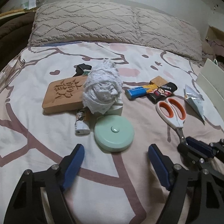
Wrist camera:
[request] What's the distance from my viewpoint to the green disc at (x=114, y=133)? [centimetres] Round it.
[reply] around 12 centimetres
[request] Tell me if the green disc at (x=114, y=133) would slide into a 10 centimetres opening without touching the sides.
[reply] yes
